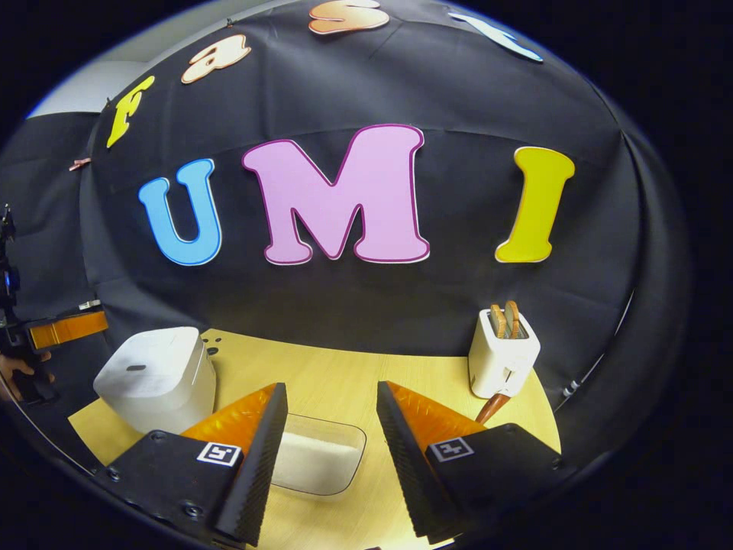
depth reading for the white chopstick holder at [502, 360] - 41.2cm
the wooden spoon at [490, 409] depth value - 26.7cm
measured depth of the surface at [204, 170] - 41.8cm
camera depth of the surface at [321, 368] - 62.8cm
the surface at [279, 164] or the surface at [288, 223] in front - The surface at [279, 164]
